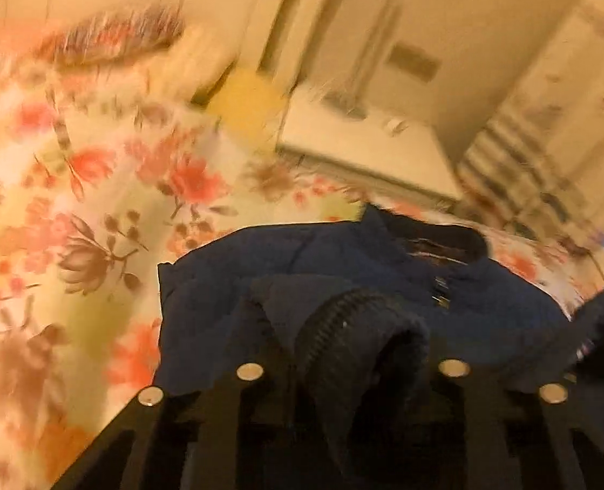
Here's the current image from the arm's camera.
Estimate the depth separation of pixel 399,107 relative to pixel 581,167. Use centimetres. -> 47.2 centimeters.
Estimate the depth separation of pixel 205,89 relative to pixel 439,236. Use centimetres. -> 34.0 centimeters.
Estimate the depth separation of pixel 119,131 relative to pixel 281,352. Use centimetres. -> 21.7 centimeters.
